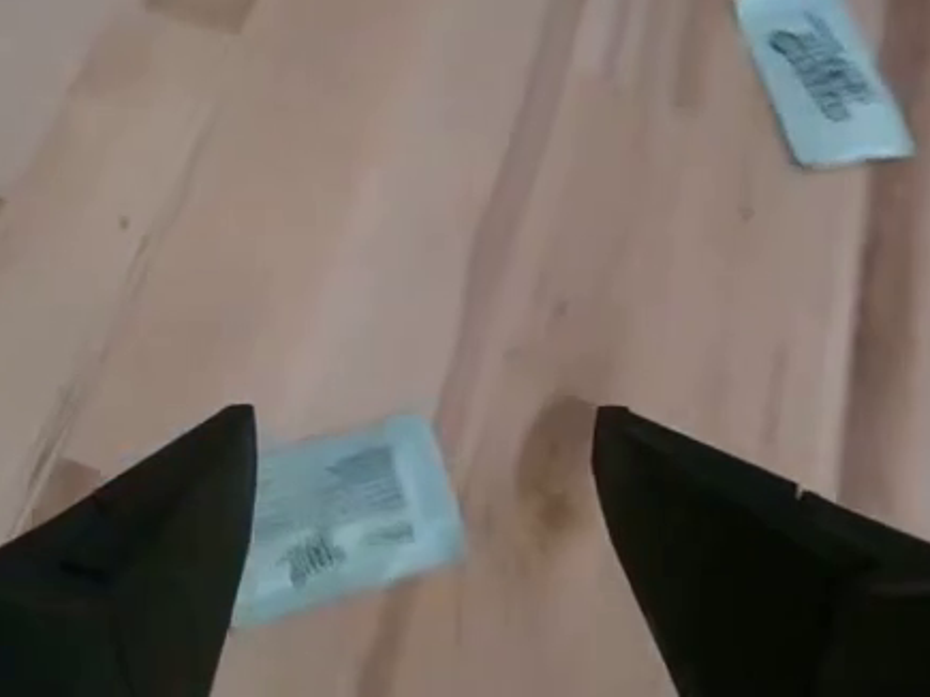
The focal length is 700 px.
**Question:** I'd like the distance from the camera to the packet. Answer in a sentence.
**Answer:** Seen from the camera, the packet lies at a depth of 15.4 cm.

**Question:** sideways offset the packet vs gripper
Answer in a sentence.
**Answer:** Seen from the wrist camera, the packet is offset from the fingertips by 1.7 cm left.

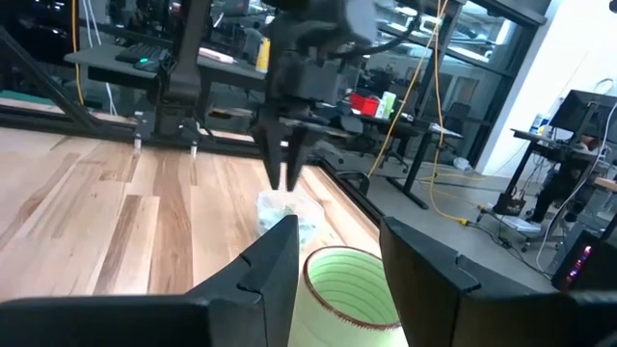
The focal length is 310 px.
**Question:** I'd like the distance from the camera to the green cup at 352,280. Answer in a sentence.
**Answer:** Seen from the camera, the green cup at 352,280 lies at a depth of 26.7 cm.

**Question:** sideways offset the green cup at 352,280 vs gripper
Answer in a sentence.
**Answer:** Seen from the wrist camera, the green cup at 352,280 is offset from the fingertips by 2.1 cm right.

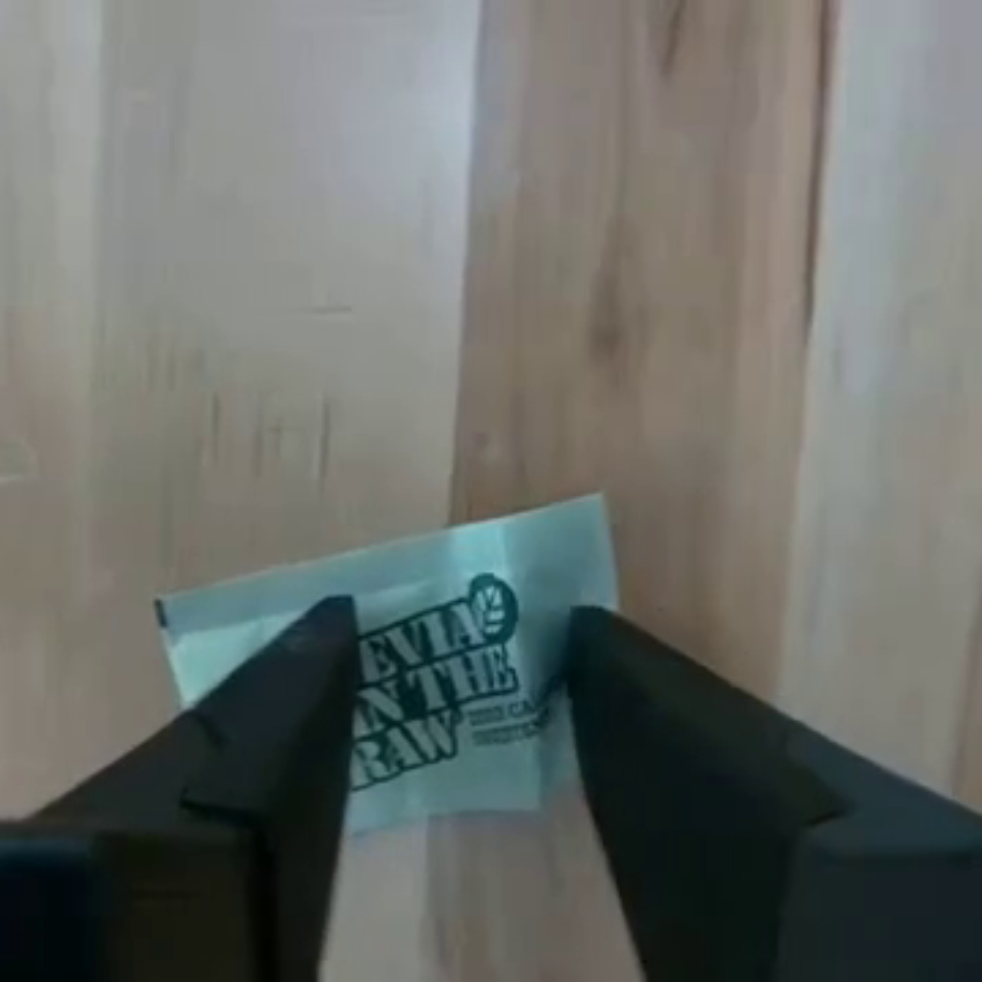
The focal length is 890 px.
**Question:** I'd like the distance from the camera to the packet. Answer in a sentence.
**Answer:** Seen from the camera, the packet lies at a depth of 11.1 cm.

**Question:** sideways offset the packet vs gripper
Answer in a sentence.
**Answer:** Seen from the wrist camera, the packet is offset from the fingertips by 0.8 cm left.

